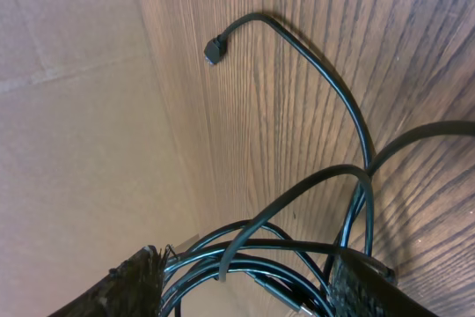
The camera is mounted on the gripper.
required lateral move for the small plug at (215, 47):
Left.
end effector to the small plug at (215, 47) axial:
19.0 centimetres.
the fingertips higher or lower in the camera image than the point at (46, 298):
Higher.
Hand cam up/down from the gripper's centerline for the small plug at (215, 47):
Up.
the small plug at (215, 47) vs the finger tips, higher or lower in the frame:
Higher.
